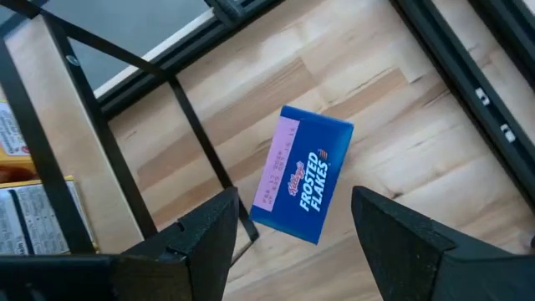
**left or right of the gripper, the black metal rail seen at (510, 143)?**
right

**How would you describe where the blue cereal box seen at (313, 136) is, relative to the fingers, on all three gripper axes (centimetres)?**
right by 1 / up by 1 / forward by 5

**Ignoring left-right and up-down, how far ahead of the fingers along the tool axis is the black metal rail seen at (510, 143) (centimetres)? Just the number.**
12

